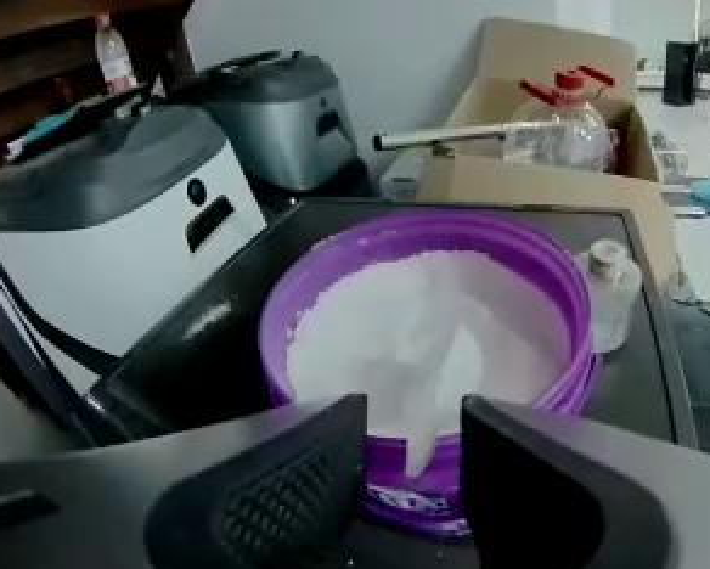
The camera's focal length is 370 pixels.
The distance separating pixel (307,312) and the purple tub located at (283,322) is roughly 2.1 centimetres.
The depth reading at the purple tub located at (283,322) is 21.2 centimetres.
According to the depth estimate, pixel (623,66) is 87.0 centimetres from the camera.
